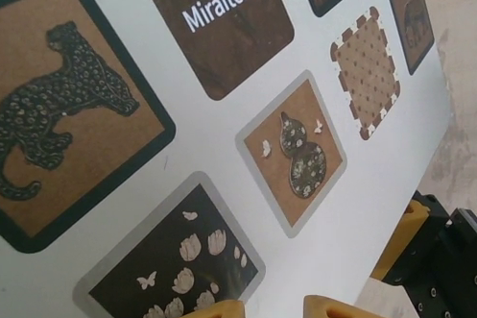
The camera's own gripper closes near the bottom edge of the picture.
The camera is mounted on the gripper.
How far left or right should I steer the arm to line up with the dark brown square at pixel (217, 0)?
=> left 1.3 centimetres
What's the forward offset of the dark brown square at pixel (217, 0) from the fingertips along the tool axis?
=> 3.0 centimetres
